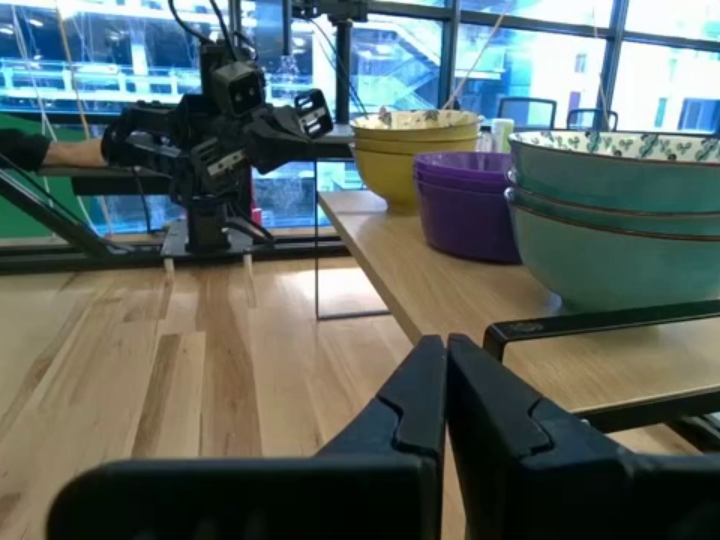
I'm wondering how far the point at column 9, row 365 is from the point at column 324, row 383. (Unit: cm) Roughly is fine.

Roughly 29 centimeters

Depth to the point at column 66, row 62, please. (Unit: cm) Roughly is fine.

Roughly 292 centimeters

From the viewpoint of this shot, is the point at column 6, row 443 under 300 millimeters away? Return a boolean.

False

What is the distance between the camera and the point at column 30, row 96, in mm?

Roughly 2936 millimeters

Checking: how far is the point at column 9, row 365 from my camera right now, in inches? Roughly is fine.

Roughly 18 inches

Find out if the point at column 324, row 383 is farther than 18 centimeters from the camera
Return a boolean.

True

